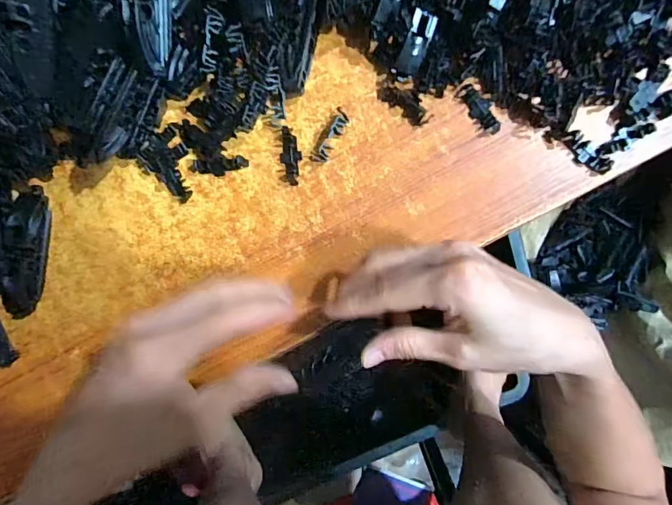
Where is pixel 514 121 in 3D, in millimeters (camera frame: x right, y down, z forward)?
(115, -84, 292)

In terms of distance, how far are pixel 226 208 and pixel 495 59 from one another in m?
0.193

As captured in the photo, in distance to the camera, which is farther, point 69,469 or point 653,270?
point 653,270

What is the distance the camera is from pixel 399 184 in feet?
0.963

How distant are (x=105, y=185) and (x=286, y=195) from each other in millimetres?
119

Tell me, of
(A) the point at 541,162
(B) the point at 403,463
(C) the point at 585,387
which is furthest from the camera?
(B) the point at 403,463

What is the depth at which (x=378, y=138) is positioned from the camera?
11.57 inches

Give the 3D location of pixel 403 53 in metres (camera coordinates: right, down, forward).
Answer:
(0.040, -0.120, 0.275)

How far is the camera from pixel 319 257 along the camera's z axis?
29.5 centimetres

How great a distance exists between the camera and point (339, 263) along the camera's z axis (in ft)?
0.966

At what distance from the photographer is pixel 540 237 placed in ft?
2.610

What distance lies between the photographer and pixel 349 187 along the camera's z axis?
0.295m

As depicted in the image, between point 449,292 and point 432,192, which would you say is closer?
point 449,292

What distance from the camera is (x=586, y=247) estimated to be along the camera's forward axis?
80.4cm

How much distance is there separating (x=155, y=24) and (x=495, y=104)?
205 mm

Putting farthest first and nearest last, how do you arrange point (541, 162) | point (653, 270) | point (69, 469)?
point (653, 270) → point (541, 162) → point (69, 469)

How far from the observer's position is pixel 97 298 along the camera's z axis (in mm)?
300

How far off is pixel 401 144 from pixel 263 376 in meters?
0.173

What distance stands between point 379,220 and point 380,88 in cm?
8.5

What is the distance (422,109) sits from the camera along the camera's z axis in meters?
0.288

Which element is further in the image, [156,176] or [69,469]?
[156,176]

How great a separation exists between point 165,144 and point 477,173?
0.204 metres

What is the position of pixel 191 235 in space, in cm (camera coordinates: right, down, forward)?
(-9.6, -1.1, 29.7)
